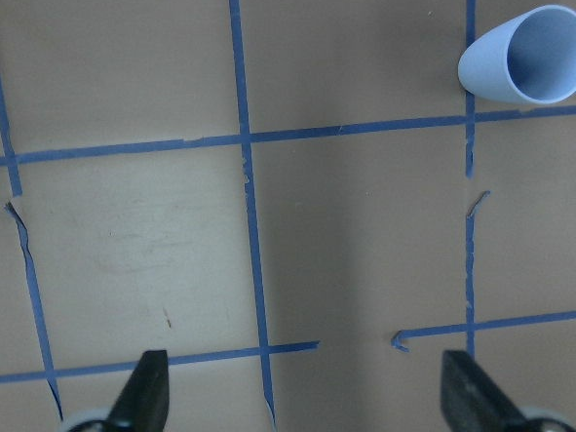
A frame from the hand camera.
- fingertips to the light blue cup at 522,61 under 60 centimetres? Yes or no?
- yes
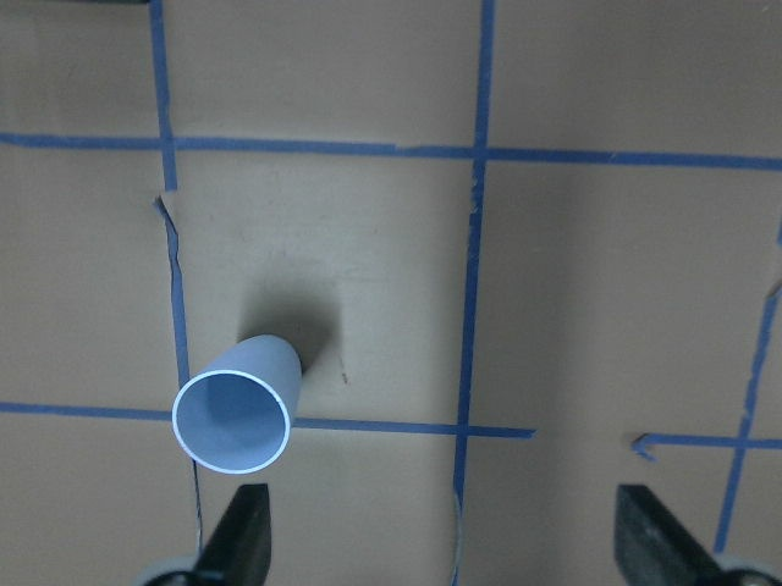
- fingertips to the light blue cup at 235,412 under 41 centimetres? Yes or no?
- yes
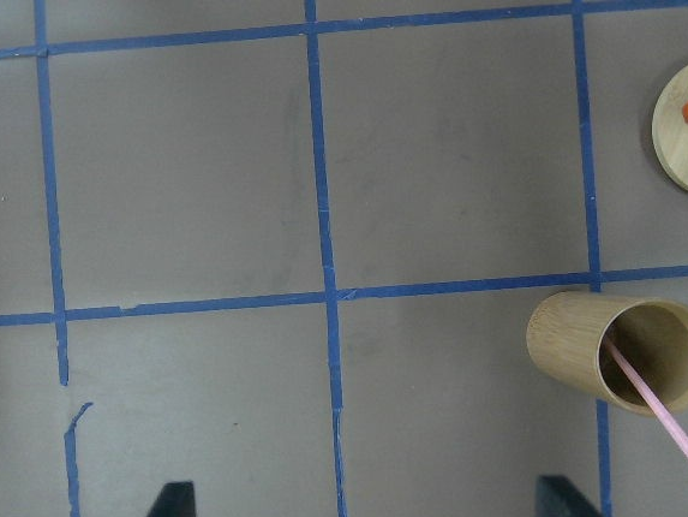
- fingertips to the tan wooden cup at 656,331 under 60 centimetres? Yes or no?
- yes
